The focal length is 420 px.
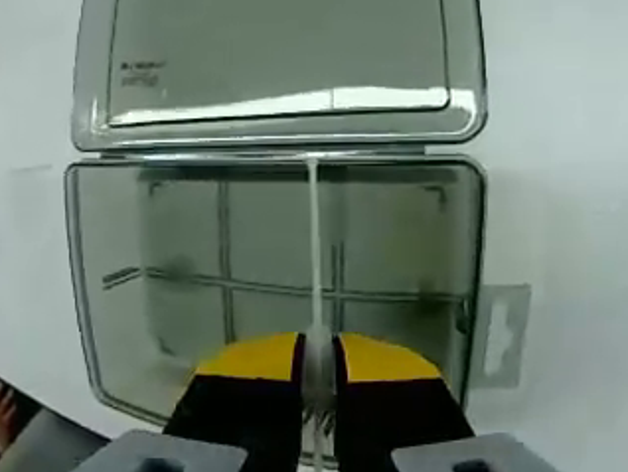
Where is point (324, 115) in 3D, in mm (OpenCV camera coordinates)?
(4, -46, 156)

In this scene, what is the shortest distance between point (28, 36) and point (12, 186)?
0.106 m

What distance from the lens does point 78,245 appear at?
164 mm

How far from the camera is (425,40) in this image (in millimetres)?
140

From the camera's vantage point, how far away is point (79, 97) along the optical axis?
155 mm

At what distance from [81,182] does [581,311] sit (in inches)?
8.74

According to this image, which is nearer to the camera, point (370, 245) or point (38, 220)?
point (370, 245)

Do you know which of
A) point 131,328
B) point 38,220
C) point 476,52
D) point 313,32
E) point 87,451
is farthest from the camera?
point 87,451

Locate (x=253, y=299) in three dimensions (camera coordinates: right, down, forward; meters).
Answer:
(-0.027, 0.030, 0.191)

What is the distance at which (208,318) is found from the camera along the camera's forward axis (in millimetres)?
201

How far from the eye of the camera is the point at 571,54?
0.438 feet

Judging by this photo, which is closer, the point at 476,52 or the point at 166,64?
the point at 476,52

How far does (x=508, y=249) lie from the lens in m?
0.157

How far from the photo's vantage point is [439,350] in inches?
6.76

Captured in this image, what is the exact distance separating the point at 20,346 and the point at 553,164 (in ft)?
1.205

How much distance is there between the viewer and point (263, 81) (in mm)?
155

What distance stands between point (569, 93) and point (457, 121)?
0.215ft

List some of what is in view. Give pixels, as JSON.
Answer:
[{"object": "thin divider", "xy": [314, 261]}, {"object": "open clear box", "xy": [273, 271]}]
